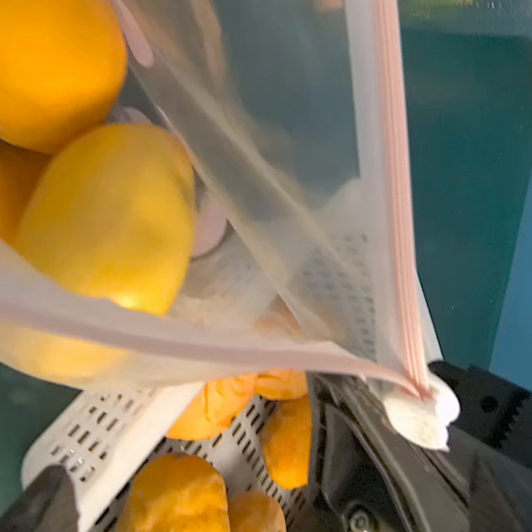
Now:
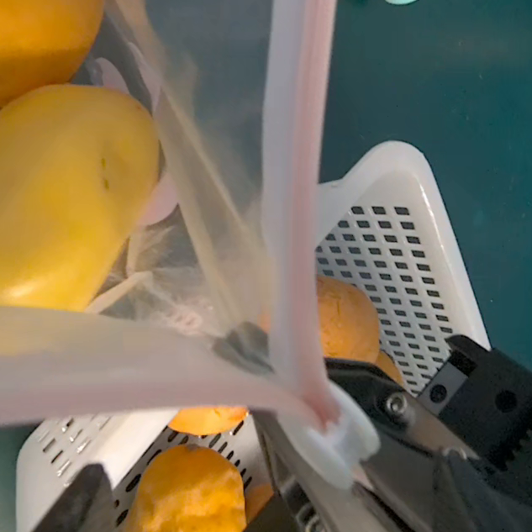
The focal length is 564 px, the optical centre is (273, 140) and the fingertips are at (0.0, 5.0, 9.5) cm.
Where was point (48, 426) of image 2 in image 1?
[51, 435]
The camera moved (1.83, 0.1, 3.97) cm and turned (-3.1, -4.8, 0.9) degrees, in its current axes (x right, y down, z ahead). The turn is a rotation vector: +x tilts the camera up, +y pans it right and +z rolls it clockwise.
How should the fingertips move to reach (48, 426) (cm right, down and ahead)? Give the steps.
Match in image 1: (51, 435)
Lens distortion: small
With the camera's turn undone = (51, 435) rotated by (3.1, 4.8, -0.9) degrees = (113, 393)
Disparity in x = 113 - 48 = 65 px
Pixels from centre = 113 - 273 = -160 px
Depth = (focal length · move right - pixels from centre · move ahead) / disparity = (564 · 1.83 - (-160) · 3.97) / 65 = (1032.12 - (-635.2)) / 65 = 1667.32 / 65 = 25.7 cm
Right of the camera ≈ -10.3 cm
Down from the camera ≈ 12.2 cm
Offset = (right, down, depth) - fingertips = (-10.3, 12.2, 25.7) - (0.0, 5.0, 9.5) = (-10.3, 7.2, 16.2) cm
Between the fingers? no
